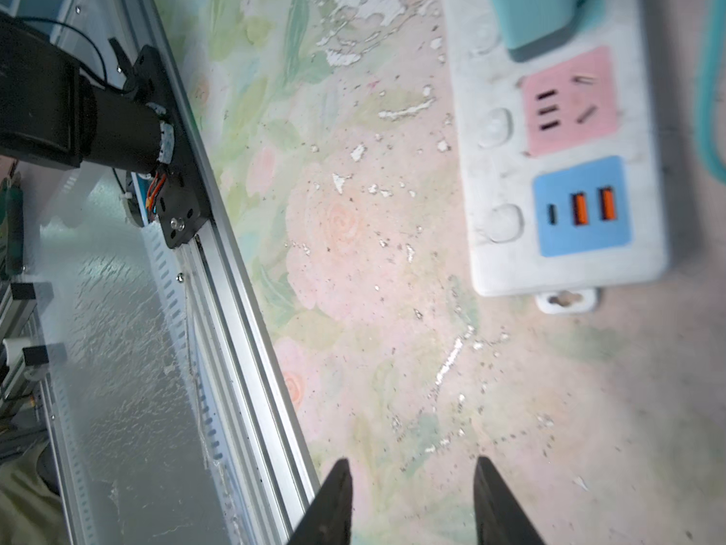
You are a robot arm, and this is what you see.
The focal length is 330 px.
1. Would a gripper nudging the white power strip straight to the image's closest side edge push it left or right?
right
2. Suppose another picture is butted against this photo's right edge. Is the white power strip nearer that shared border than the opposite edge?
yes
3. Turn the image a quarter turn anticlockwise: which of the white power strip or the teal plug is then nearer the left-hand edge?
the teal plug
